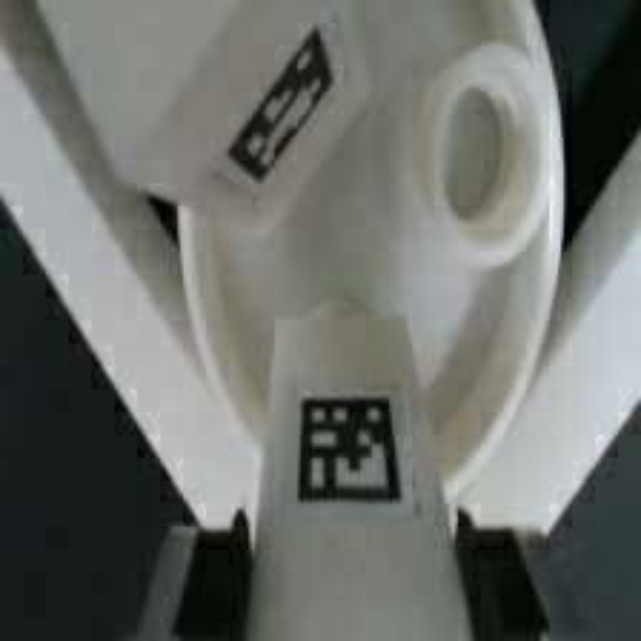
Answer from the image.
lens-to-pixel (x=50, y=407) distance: 173 millimetres.
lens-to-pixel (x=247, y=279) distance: 145 millimetres.
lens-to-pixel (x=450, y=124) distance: 140 millimetres.
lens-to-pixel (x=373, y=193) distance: 144 millimetres.
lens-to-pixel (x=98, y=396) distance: 171 millimetres.
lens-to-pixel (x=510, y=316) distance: 133 millimetres.
